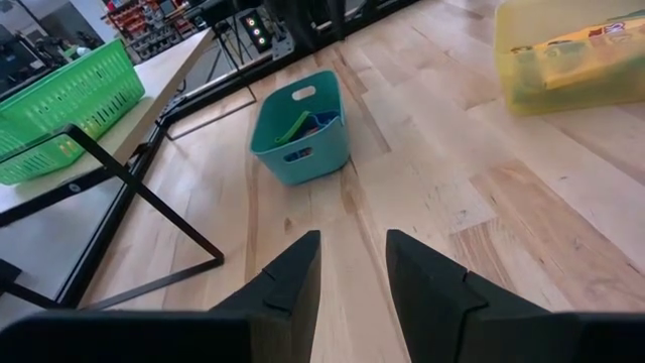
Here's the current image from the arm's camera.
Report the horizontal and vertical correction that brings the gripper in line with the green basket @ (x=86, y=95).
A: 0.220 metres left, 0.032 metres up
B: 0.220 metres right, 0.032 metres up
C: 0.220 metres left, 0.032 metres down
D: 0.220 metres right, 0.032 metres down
A
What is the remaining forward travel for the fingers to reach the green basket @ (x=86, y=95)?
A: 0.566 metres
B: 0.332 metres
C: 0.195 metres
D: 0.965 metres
C
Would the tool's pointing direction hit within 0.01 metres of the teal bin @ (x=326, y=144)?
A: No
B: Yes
A
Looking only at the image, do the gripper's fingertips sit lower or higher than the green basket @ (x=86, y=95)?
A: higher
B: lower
B
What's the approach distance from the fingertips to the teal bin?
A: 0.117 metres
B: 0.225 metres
B
